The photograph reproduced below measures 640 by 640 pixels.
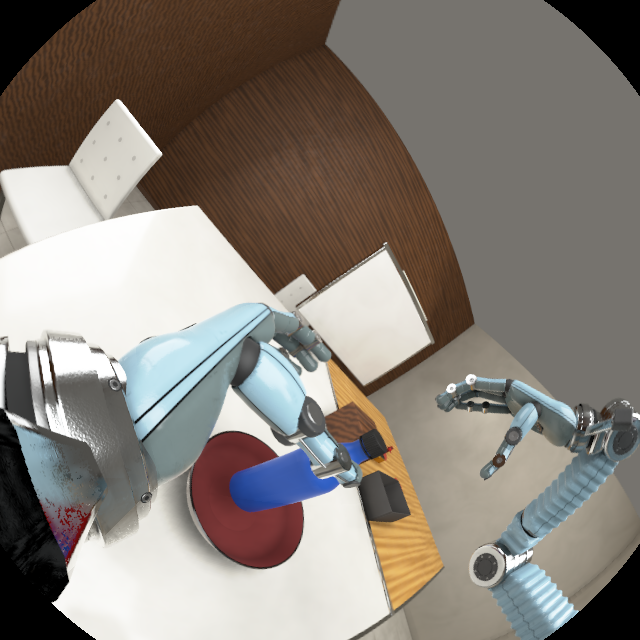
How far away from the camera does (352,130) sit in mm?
1776

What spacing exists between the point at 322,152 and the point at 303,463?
241.3cm

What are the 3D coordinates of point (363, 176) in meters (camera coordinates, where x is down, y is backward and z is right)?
(-1.437, -2.028, 0.435)

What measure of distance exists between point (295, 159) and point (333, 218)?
0.713 meters

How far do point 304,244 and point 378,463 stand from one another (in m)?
2.022

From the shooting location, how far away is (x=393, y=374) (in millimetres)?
3373

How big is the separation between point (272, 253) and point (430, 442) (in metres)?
2.838

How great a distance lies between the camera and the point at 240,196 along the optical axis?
6.467 feet

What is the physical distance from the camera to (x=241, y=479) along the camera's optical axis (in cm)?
25.4

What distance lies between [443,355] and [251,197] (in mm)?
3265

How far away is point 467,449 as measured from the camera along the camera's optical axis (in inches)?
79.46

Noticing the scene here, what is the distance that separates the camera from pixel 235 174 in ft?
6.087

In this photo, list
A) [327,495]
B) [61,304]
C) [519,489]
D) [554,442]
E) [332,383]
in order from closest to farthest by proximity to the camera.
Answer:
[554,442], [61,304], [327,495], [332,383], [519,489]

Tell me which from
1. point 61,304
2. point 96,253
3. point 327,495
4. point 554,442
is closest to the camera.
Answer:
point 554,442

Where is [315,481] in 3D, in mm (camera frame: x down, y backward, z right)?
(177, -217, -5)

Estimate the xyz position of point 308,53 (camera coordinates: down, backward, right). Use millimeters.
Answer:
(-2685, -1257, -116)

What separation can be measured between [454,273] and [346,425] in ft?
8.945

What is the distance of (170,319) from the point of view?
0.443 metres

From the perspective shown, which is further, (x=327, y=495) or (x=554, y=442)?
(x=327, y=495)

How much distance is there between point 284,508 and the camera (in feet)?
1.124

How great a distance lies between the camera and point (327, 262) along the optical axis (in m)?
2.427

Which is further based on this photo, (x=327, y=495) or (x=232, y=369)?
(x=327, y=495)
